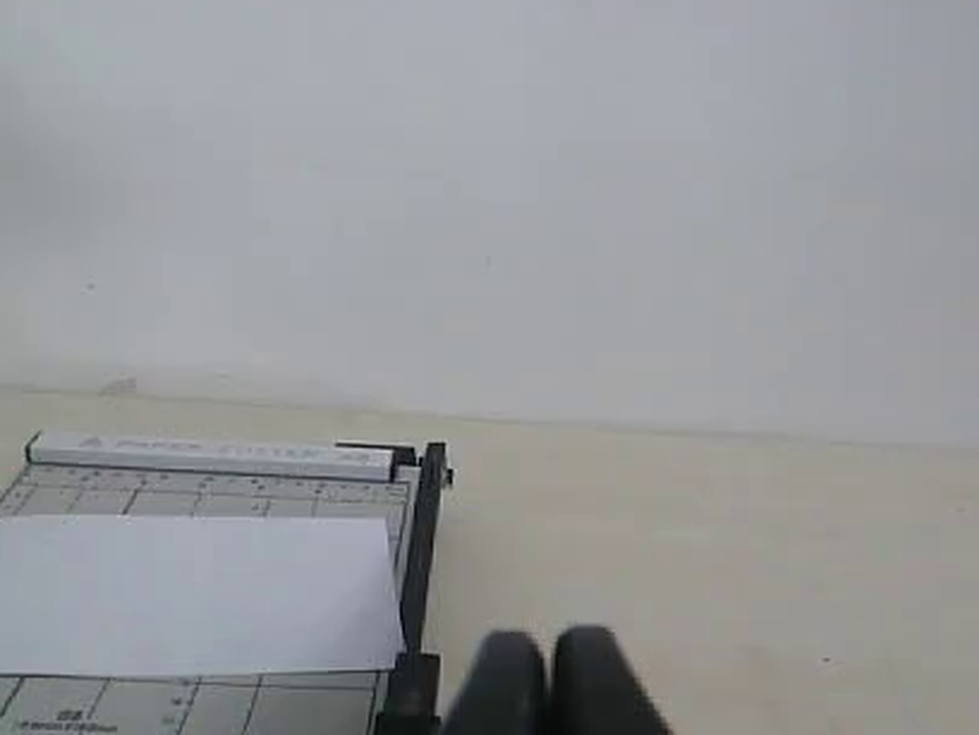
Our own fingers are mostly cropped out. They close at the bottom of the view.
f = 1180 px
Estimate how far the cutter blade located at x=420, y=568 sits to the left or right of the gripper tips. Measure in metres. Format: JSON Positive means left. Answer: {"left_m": 0.051}
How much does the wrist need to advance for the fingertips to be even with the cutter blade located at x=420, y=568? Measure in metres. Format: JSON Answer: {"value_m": 0.325}
